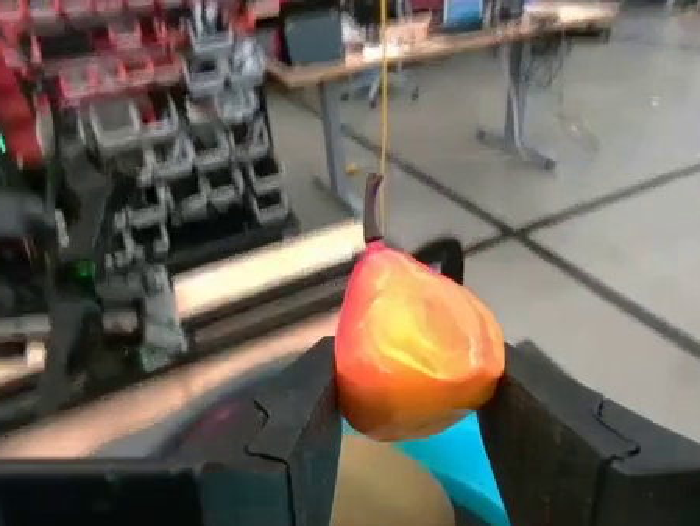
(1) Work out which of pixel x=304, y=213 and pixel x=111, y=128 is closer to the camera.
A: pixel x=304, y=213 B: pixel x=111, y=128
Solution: B
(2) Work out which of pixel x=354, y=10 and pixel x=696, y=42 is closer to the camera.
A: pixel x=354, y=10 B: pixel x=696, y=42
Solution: A
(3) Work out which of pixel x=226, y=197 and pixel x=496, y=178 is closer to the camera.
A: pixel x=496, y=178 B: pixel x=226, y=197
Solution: B
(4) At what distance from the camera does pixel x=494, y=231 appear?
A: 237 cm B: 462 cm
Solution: A
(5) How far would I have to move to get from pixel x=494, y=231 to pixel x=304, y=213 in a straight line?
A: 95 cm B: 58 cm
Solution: A
